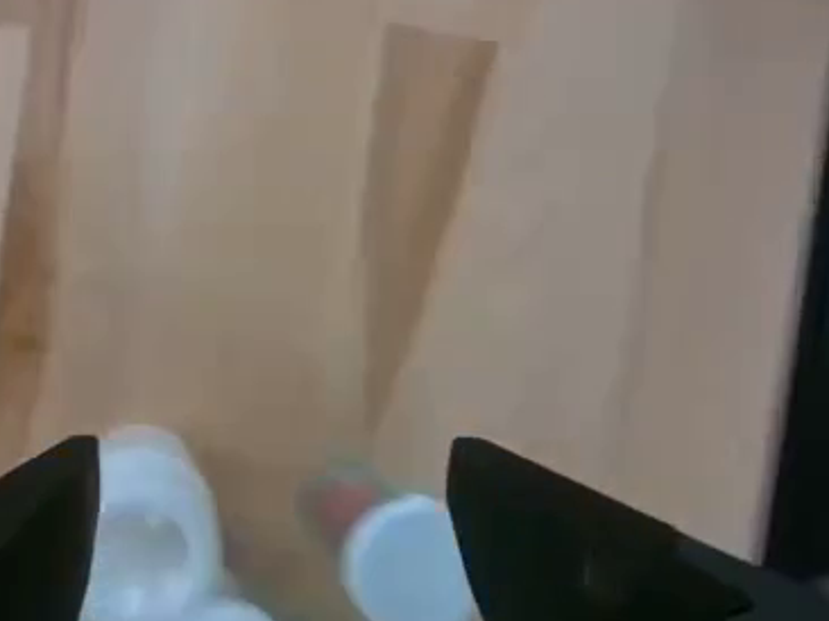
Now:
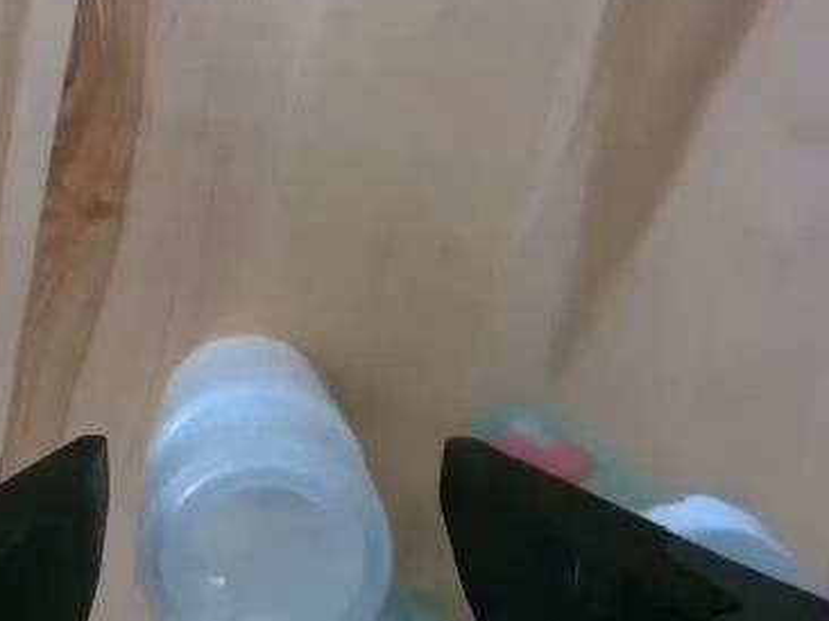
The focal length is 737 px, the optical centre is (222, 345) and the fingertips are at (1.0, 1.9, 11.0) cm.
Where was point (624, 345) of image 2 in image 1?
[410, 411]
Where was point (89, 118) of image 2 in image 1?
[19, 281]
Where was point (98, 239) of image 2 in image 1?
[28, 365]
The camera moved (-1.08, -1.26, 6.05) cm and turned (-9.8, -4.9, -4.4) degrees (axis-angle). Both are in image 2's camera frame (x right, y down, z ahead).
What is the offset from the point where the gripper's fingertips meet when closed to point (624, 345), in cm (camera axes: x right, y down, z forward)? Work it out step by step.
Same point in image 1: (410, 411)
Lens distortion: small
Corrected for the turn = (410, 411) rotated by (9.8, 4.9, 4.4) degrees = (477, 302)
Disparity in x = 477 - 624 = -147 px
Pixels from centre = 477 - 222 = 255 px
Depth = (focal length · move right - pixels from centre · move ahead) / disparity = (737 · (-1.08) - 255 · 6.05) / (-147) = (-795.96 - 1542.75) / (-147) = -2338.71 / (-147) = 15.9 cm
Right of the camera = (x - centre x) · depth / focal length = (624 - 222) · 15.9 / 737 = 8.7 cm
Down from the camera = (y - centre y) · depth / focal length = (345 - 345) · 15.9 / 737 = 0.0 cm
From the fingertips = (right, down, depth) - fingertips = (8.7, 0.0, 15.9) - (1.0, 1.9, 11.0) = (7.7, -1.9, 4.9) cm
Is that point where the fingertips would close? no
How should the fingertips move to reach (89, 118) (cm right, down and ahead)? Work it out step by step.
Same point in image 1: (19, 281)
Lens distortion: small
Corrected for the turn = (19, 281) rotated by (9.8, 4.9, 4.4) degrees = (91, 140)
Disparity in y = 140 - 118 = 22 px
Pixels from centre = 140 - 345 = -205 px
Depth = (focal length · move down - pixels from centre · move ahead) / disparity = (737 · (-1.26) - (-205) · 6.05) / 22 = (-928.62 - (-1240.25)) / 22 = 311.63 / 22 = 14.2 cm
Right of the camera = (x - centre x) · depth / focal length = (89 - 222) · 14.2 / 737 = -2.6 cm
Down from the camera = (y - centre y) · depth / focal length = (118 - 345) · 14.2 / 737 = -4.4 cm
From the fingertips = (right, down, depth) - fingertips = (-2.6, -4.4, 14.2) - (1.0, 1.9, 11.0) = (-3.6, -6.3, 3.2) cm
Is that point where the fingertips would close? no
